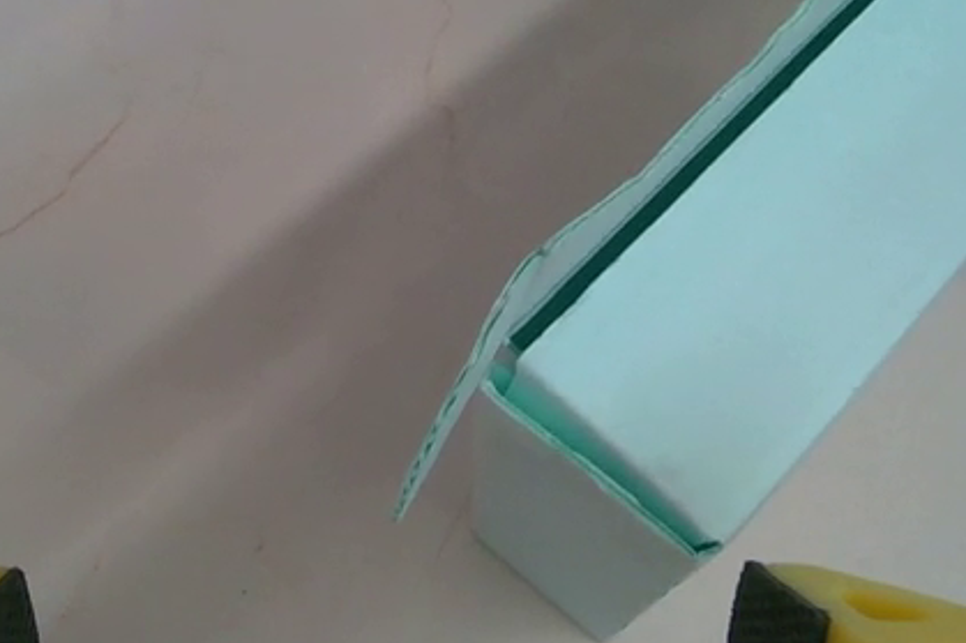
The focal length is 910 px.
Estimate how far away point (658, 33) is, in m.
0.296
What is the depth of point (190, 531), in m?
0.232
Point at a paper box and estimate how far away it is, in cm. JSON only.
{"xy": [667, 356], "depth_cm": 13.4}
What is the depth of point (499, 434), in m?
0.148
